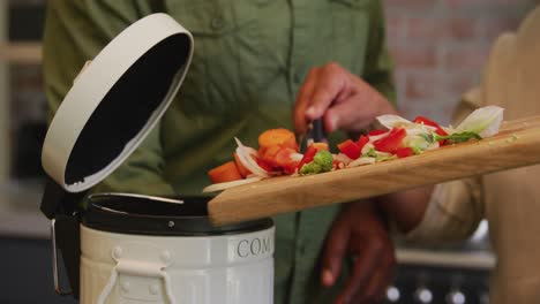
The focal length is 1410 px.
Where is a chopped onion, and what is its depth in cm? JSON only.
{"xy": [230, 184], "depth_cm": 129.0}
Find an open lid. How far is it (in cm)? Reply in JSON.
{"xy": [115, 101], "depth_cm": 130.3}
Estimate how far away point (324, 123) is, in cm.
145.0
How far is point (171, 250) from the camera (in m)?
1.208
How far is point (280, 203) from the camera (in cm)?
121.0
